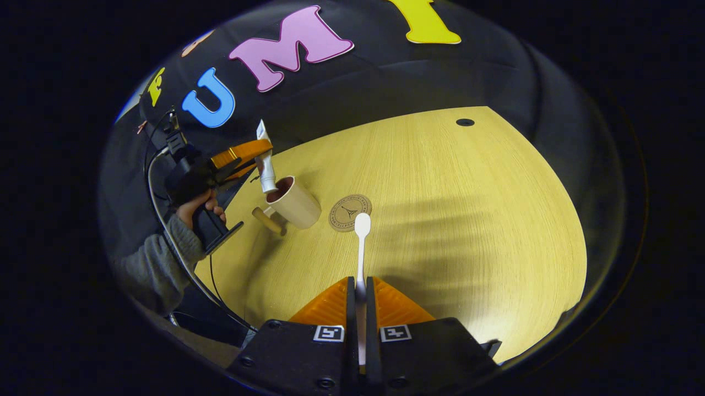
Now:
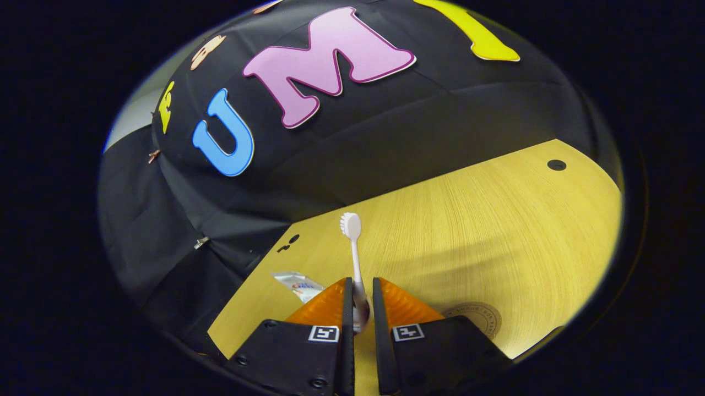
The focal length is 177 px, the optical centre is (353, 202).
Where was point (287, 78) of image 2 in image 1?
[262, 60]
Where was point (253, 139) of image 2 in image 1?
[235, 100]
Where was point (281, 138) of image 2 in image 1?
[255, 98]
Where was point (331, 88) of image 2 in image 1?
[292, 66]
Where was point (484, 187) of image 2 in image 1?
[391, 132]
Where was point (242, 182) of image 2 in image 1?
[221, 131]
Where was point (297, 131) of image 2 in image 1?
[267, 94]
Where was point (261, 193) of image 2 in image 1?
[239, 138]
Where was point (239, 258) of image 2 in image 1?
[219, 198]
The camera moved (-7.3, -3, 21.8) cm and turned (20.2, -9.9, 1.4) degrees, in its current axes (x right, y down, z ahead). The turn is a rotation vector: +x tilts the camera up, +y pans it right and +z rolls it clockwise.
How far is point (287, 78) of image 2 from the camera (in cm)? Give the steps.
In image 1: (262, 60)
Lens distortion: too large to triangulate
Depth by eye ≈ 30.4 cm
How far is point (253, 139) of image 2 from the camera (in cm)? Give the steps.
In image 1: (235, 100)
Lens distortion: too large to triangulate
Depth by eye ≈ 44.4 cm
